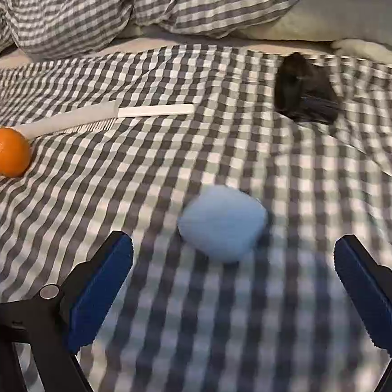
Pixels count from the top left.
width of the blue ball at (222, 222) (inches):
1.9
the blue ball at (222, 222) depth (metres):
0.164
